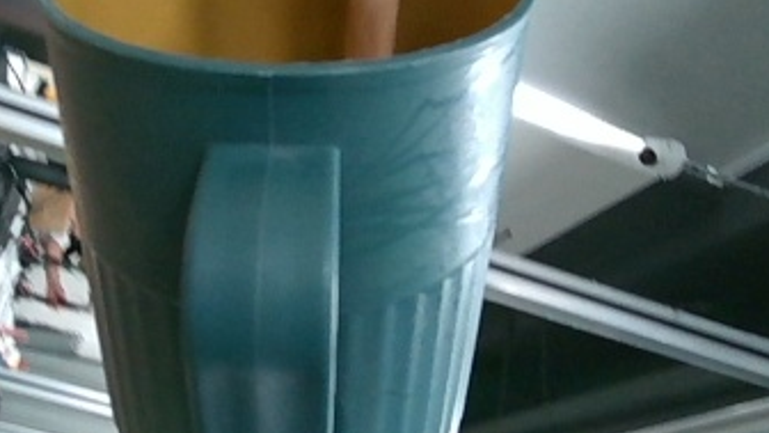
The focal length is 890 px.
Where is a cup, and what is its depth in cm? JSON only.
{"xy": [284, 198], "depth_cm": 10.4}
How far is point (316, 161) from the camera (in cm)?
10.8
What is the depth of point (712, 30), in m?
3.155
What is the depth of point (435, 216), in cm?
12.1
